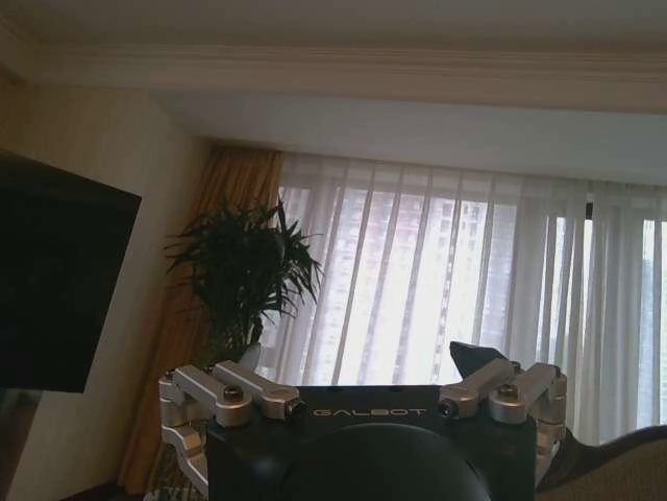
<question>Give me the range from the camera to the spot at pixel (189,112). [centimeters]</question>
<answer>About 232 centimeters</answer>
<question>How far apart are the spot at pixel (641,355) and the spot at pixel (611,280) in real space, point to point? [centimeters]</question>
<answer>About 42 centimeters</answer>
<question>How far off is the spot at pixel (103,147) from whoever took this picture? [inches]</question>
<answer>About 83 inches</answer>
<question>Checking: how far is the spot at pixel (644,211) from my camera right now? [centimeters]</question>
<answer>About 238 centimeters</answer>
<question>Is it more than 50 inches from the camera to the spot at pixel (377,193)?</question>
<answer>Yep</answer>
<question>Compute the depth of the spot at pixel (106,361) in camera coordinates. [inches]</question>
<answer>About 87 inches</answer>
